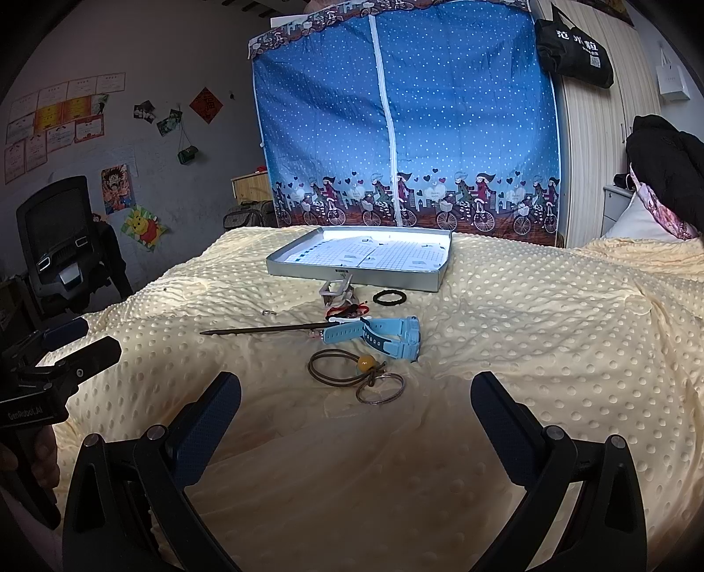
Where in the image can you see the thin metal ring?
(381, 388)

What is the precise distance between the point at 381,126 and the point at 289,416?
1.230 metres

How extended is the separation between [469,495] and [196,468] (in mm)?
163

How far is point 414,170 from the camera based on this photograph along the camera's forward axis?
108.6 centimetres

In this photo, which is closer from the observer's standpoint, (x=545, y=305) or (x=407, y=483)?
(x=407, y=483)

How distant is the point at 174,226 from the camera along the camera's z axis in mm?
1974

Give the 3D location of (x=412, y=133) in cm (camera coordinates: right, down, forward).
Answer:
(25.6, -71.9, 101.6)

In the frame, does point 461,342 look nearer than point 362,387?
No

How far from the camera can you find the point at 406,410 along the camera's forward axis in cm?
20.6

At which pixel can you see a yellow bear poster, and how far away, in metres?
(145, 229), 1.720 metres

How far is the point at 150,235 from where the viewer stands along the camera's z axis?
1777mm

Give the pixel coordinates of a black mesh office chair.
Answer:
[57,233]

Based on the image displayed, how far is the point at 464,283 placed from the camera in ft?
1.435

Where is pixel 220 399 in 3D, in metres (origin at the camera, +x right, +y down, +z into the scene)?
(-0.049, 0.038, 0.086)

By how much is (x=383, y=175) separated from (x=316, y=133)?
428 millimetres

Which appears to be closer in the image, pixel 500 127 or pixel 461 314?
pixel 461 314

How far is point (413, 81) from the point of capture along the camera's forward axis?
2.904 ft

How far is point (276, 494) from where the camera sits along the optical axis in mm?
145

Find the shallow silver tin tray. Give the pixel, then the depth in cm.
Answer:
(304, 269), 50.0 cm

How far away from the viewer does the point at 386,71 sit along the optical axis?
89.9cm

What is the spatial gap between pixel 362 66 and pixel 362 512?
57.17 inches

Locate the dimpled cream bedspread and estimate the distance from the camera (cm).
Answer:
[528, 335], 27.1 cm
